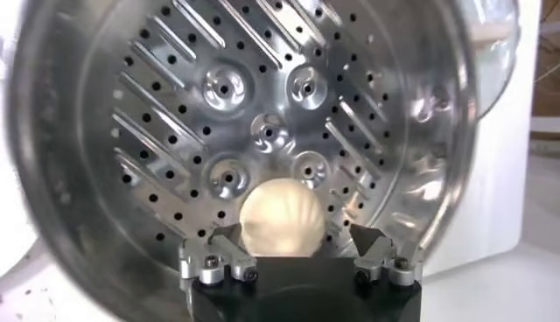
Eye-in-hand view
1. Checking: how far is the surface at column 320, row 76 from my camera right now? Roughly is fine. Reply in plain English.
Roughly 0.27 m from the viewpoint.
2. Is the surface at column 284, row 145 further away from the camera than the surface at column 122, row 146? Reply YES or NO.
YES
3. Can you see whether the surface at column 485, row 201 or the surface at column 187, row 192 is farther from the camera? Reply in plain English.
It would be the surface at column 485, row 201.
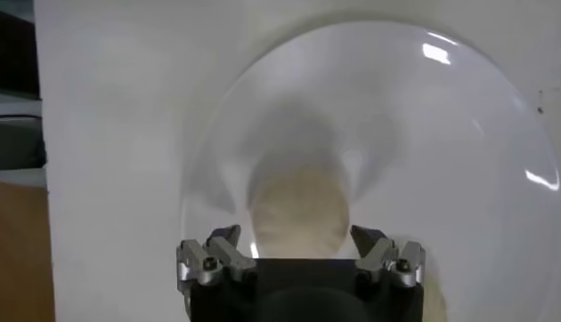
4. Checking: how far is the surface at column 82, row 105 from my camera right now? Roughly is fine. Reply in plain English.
Roughly 0.25 m from the viewpoint.
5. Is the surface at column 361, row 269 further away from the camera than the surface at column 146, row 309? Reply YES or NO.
NO
